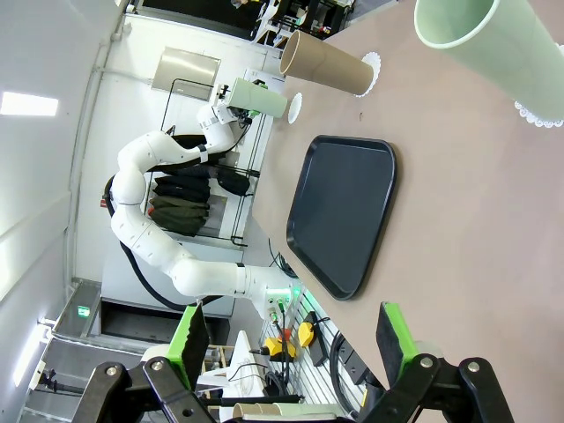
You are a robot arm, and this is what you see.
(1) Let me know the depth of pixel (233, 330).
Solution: 431 centimetres
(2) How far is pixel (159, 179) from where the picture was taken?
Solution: 386 centimetres
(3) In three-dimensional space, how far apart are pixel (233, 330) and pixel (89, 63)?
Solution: 405 centimetres
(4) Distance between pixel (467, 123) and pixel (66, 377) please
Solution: 367 centimetres
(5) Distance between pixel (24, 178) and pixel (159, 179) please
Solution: 183 centimetres
